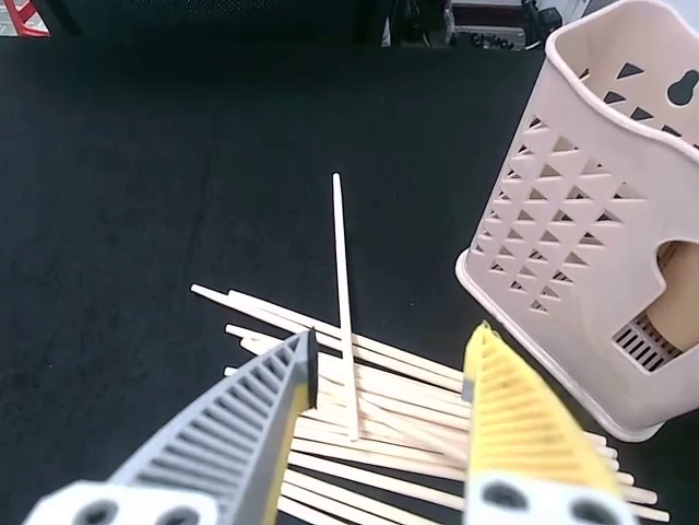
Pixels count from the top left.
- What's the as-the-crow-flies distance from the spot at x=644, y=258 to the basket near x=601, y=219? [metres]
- roughly 0.024 metres
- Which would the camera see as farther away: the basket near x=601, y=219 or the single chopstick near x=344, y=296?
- the single chopstick
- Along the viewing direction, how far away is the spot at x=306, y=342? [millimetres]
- roughly 121 millimetres
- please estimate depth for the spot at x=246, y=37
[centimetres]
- roughly 44.5 centimetres
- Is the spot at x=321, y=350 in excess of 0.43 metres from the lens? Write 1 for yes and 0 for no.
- 0
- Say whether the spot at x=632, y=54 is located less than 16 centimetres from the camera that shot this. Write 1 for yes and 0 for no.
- 0
